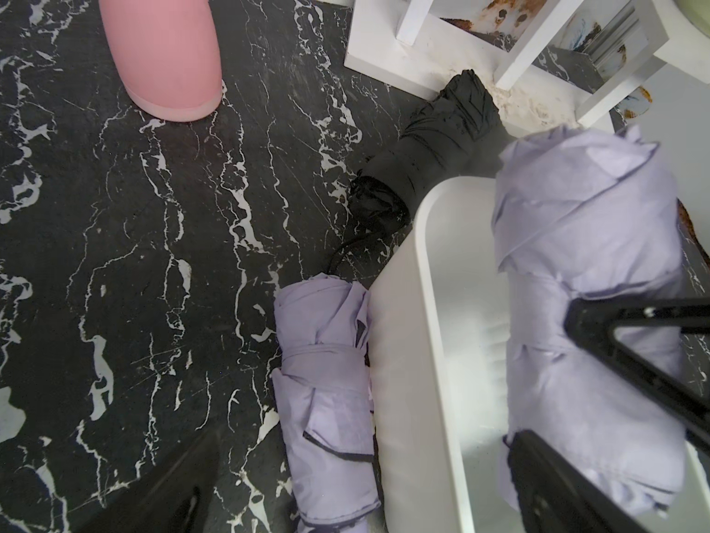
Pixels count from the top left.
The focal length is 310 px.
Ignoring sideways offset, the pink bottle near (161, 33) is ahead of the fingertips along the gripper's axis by 0.209 meters.
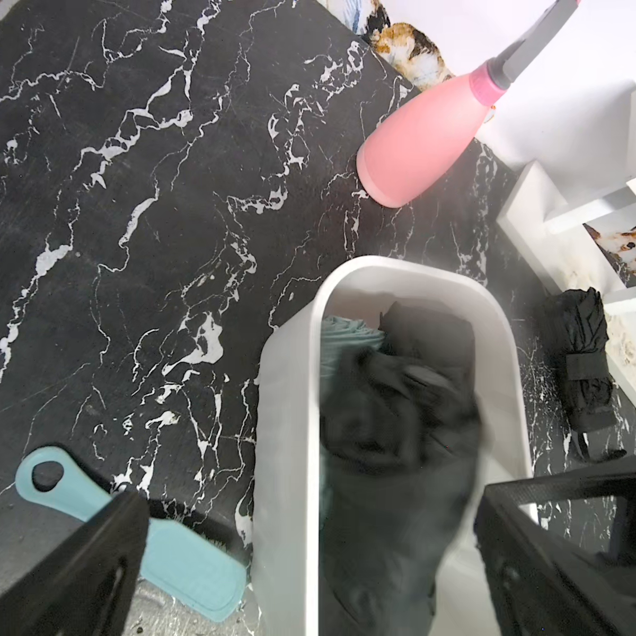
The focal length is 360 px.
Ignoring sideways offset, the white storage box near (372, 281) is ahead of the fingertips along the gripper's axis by 0.148 meters.
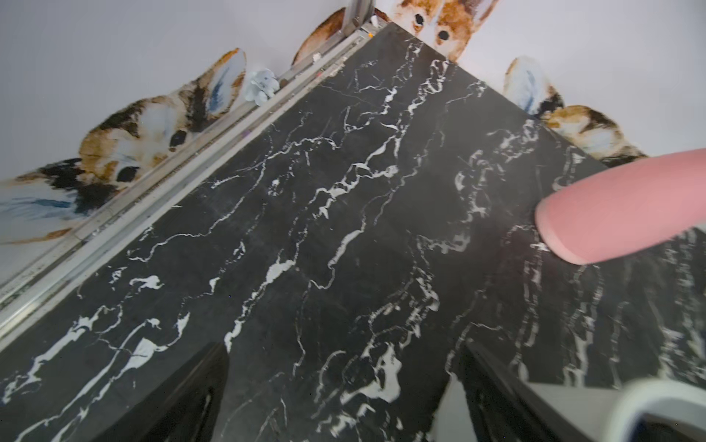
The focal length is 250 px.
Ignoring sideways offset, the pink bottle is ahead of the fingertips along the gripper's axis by 0.135 meters.
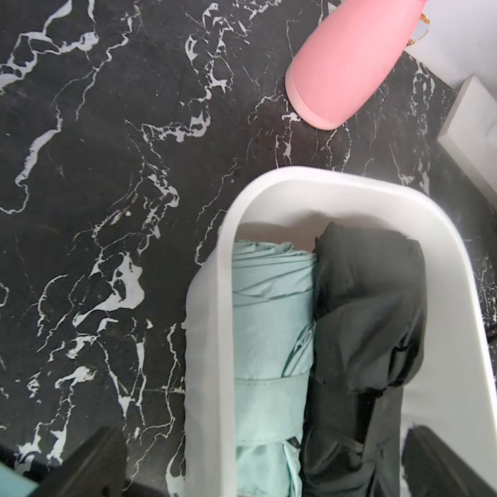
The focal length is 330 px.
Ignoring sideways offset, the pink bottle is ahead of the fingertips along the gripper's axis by 0.266 meters.
